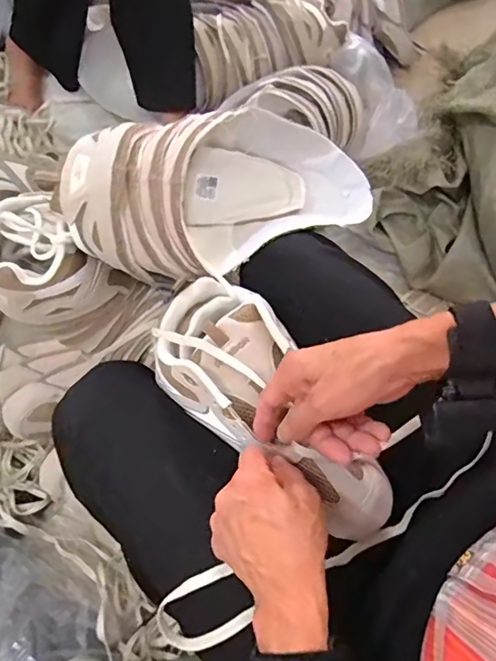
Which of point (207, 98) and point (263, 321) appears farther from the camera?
point (207, 98)

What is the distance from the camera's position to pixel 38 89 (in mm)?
1006

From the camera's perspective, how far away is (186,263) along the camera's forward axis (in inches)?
18.05

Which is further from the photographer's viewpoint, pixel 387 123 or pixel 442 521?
pixel 387 123

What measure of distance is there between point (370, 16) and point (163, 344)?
874 millimetres

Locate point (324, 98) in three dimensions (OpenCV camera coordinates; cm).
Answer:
(12.8, -39.1, 83.9)

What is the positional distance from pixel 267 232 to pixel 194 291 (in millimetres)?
102

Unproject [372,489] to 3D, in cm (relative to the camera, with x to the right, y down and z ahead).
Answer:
(9.7, 12.4, 38.7)

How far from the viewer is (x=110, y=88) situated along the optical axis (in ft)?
3.21

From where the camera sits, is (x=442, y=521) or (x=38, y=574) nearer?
(x=442, y=521)

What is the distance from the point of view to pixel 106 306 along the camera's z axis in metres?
0.53

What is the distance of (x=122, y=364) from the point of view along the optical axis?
1.483ft

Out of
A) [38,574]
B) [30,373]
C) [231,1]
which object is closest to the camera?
[38,574]

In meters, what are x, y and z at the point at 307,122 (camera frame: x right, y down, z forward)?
(0.099, -0.347, 0.831)

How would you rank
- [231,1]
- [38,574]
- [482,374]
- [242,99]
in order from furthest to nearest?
[231,1] > [242,99] > [38,574] > [482,374]

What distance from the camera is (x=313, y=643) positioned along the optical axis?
28.0 centimetres

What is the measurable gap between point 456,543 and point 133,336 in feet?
1.21

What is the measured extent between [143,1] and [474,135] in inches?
22.82

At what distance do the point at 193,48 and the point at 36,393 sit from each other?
632 mm

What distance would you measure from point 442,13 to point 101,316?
106.8 cm

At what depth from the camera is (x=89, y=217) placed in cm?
46.0

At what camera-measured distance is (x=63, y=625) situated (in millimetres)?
581

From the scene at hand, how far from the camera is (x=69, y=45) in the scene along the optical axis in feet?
3.09
